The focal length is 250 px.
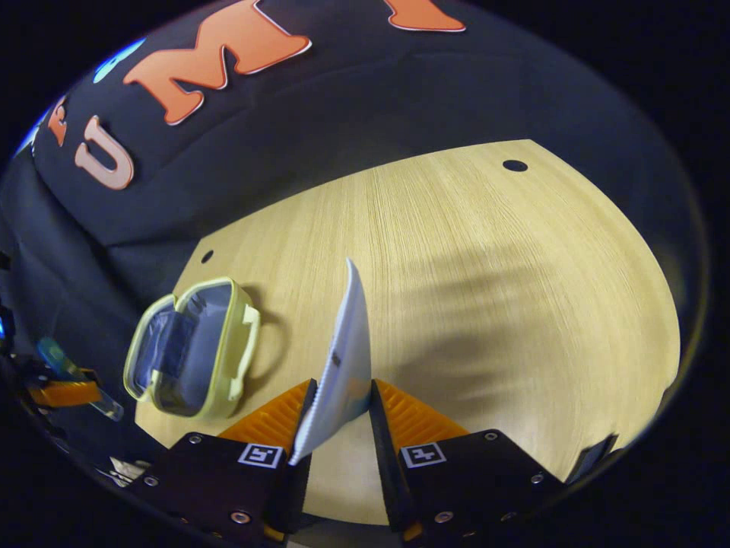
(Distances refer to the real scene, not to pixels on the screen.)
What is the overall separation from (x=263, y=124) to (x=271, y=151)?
8.6cm

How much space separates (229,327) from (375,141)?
52.2 cm

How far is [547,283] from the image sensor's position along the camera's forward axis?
25.2 centimetres

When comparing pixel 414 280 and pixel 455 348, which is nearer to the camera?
pixel 455 348

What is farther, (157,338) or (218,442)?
(157,338)

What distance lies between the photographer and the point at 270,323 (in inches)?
15.04

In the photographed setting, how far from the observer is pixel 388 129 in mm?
452

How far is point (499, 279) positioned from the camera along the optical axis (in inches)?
11.17

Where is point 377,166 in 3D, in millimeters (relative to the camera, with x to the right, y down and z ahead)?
(38, -306, 557)

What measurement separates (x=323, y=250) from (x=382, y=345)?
238mm

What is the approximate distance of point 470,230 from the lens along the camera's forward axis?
1.145ft

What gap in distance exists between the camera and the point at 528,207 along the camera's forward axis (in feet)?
1.078

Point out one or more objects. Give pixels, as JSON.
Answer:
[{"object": "flat white-blue tube", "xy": [346, 358]}]

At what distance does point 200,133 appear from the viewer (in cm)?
38.4

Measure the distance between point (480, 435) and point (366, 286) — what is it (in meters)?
0.296

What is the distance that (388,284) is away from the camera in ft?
1.131

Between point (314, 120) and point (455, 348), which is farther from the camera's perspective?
point (314, 120)

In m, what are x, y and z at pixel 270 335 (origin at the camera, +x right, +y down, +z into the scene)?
(-0.154, 0.114, 0.366)
